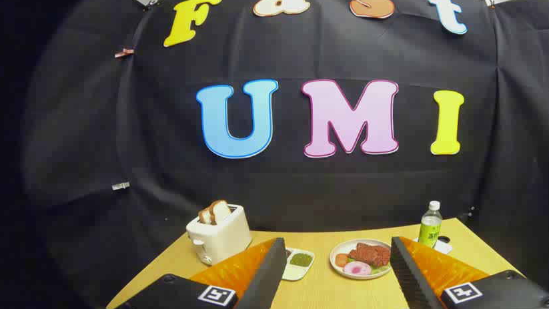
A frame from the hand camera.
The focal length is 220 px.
Depth of the white toaster at (219, 233) minus depth of the table at (341, 306) (inches)? Digits only.
8.6
Tell me the distance from the viewpoint to the green-labelled bottle at (430, 224). In inches, please. Digits only.
18.3
Estimate the distance between the camera and the spot at (218, 20). In inches, please. Digits only.
31.9
